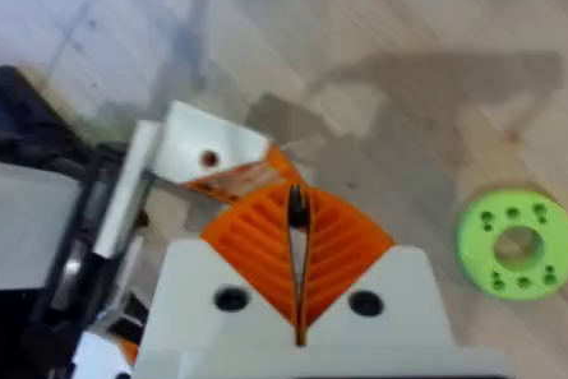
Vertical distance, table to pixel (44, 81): 0.00 meters
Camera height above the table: 0.39 meters
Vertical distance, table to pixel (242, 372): 0.33 meters
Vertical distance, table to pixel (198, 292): 0.31 meters
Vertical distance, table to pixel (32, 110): 0.02 meters
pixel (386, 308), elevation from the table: 0.31 meters
